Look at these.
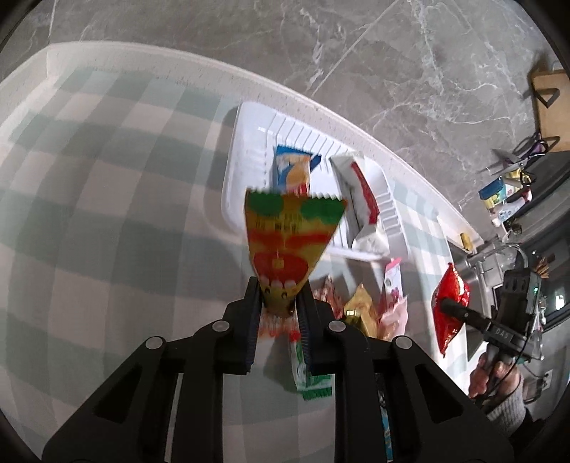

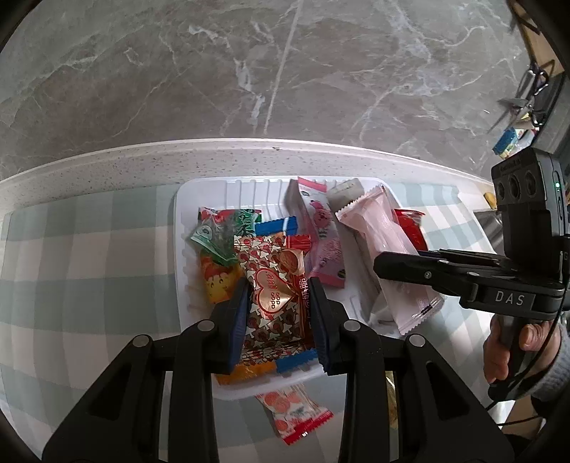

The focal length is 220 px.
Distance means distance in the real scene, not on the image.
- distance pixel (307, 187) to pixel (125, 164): 0.22m
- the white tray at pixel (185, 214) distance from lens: 0.22m
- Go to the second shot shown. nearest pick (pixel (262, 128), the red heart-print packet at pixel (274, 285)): the red heart-print packet at pixel (274, 285)
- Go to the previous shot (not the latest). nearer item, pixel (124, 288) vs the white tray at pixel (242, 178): pixel (124, 288)
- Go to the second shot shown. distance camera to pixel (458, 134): 0.33m
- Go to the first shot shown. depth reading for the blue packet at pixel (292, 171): 0.26m
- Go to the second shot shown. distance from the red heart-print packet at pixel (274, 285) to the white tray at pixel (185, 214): 0.15m
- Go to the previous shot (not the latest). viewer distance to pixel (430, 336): 0.34m
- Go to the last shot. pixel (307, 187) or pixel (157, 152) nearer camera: pixel (157, 152)
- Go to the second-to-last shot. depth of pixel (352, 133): 0.38m
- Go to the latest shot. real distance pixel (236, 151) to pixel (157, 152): 0.09m
